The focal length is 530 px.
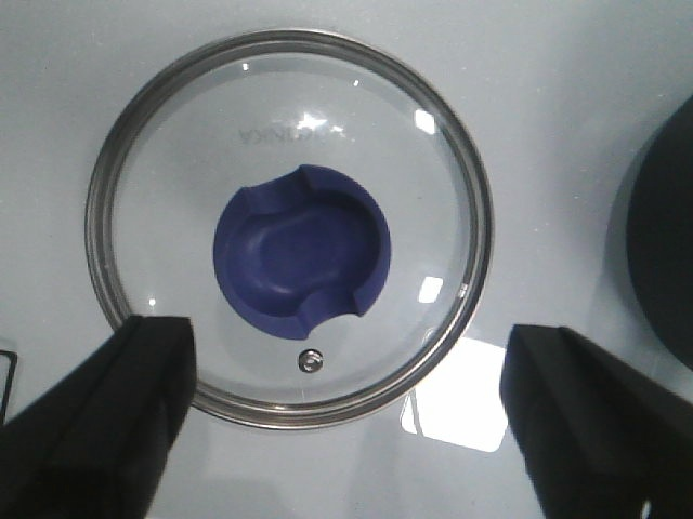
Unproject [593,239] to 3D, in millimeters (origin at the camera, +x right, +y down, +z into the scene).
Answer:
(117, 2, 253)

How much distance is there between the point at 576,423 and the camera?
82 mm

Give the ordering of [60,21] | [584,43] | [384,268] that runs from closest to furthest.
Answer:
[384,268], [60,21], [584,43]

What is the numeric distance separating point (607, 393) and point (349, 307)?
0.11 m

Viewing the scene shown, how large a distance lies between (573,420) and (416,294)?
164 millimetres

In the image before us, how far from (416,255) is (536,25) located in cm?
11.7

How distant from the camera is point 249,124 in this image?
0.761 ft

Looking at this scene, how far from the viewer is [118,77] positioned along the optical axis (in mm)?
225

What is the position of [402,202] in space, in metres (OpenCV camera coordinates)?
(0.025, -0.015, 0.242)

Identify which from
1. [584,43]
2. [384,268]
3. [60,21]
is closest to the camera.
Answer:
[384,268]

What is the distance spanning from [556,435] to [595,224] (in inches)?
7.50

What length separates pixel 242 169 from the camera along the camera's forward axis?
0.23 meters

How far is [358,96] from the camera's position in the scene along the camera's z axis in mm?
236

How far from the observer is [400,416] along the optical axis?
0.828 ft

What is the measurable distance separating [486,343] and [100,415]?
20.4 cm

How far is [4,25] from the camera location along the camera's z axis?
0.719ft

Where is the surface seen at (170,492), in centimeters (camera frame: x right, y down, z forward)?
(-8.1, 11.8, 24.4)

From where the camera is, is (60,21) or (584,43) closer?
(60,21)

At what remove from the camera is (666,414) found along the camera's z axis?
76mm

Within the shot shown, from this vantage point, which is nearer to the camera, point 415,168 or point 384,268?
point 384,268

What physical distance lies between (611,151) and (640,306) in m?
0.08

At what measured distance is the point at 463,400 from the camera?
25.5cm
